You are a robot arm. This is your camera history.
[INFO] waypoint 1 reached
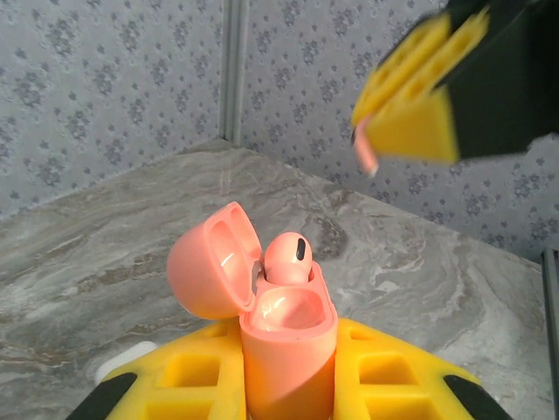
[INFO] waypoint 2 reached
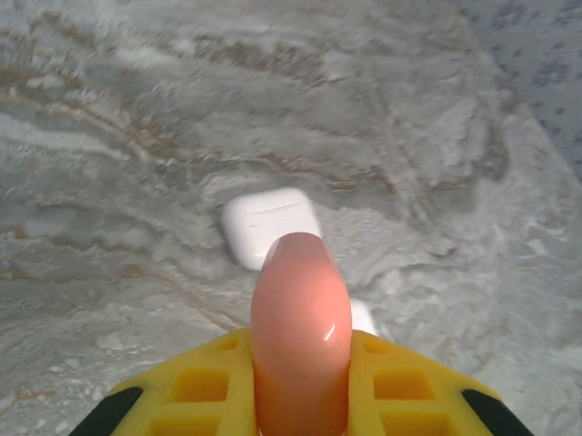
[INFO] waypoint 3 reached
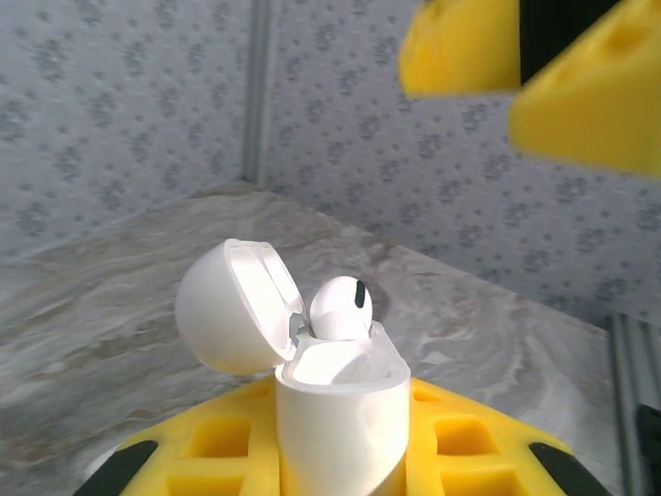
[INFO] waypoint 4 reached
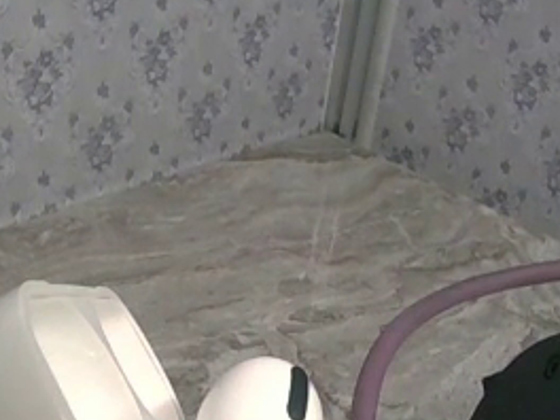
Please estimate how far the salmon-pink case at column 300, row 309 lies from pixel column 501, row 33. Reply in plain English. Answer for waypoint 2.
distance from the salmon-pink case at column 300, row 309 to pixel column 501, row 33 is roughly 27.3 in
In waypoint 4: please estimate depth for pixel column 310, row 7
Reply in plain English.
The depth at pixel column 310, row 7 is 33.3 in.
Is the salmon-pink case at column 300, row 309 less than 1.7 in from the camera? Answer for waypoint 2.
no
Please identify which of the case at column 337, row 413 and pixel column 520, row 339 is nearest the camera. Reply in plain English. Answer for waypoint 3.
In the comparison between the case at column 337, row 413 and pixel column 520, row 339, the closer to the camera is the case at column 337, row 413.
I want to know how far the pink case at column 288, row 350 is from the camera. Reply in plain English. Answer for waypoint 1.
Relative to the camera, the pink case at column 288, row 350 sits at a depth of 2.5 in.
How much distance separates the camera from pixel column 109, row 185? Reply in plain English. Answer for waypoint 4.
The z-distance from the camera to pixel column 109, row 185 is 29.0 in.
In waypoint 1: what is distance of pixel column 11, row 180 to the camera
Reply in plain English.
Pixel column 11, row 180 has a depth from the camera of 19.7 in.
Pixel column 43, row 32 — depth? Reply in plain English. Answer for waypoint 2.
In camera coordinates, pixel column 43, row 32 has a depth of 7.9 in.
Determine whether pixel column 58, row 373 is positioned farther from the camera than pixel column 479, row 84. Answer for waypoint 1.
yes
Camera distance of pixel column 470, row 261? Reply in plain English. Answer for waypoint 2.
Looking through the camera, pixel column 470, row 261 is about 12.6 in away.
